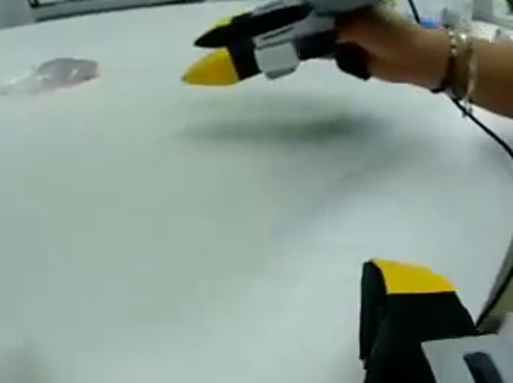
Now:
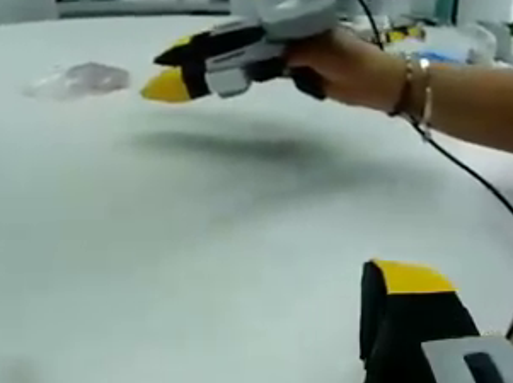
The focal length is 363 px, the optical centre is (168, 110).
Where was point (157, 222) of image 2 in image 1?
[121, 193]
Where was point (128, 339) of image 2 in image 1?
[89, 300]
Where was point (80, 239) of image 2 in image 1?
[48, 214]
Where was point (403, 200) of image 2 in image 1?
[371, 154]
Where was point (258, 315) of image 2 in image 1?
[216, 271]
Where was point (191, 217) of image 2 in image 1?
[153, 185]
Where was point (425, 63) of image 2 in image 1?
moved
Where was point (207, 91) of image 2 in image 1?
moved
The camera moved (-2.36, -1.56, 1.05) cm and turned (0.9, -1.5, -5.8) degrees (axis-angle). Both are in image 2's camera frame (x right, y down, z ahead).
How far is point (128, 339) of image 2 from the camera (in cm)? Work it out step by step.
Match in image 1: (89, 300)
Lens distortion: too large to triangulate
Depth ≈ 13.6 cm
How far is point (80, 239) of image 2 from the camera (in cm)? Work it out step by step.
Match in image 1: (48, 214)
Lens distortion: too large to triangulate
Depth ≈ 19.9 cm
